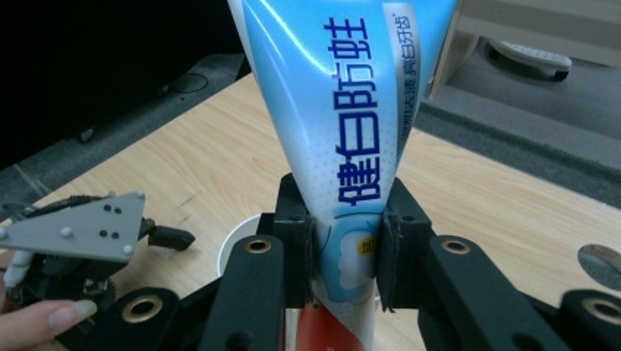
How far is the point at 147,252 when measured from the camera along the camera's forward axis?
13.36 inches

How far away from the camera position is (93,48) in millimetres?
1205

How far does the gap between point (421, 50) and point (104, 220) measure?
222 millimetres

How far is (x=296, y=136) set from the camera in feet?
0.247

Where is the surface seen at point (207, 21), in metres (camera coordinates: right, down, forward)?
(-0.496, -0.746, 1.532)

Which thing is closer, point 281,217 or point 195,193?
point 281,217

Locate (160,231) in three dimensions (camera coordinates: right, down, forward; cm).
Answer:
(-14.6, 5.5, 31.0)

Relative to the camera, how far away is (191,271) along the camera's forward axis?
0.325m

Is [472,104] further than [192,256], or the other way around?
[472,104]

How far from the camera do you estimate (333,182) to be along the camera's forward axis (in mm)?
77

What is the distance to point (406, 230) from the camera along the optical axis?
0.244ft

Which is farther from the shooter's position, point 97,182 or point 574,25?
point 574,25

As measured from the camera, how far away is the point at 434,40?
77mm

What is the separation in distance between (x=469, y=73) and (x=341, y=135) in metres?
1.831

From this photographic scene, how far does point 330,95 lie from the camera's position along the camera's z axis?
0.071 meters

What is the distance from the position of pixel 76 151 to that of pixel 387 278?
64.86 inches

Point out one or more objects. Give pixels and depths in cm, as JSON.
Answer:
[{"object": "blue-and-white toothpaste tube", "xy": [344, 110], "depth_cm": 7.2}]

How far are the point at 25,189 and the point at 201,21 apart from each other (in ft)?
3.361
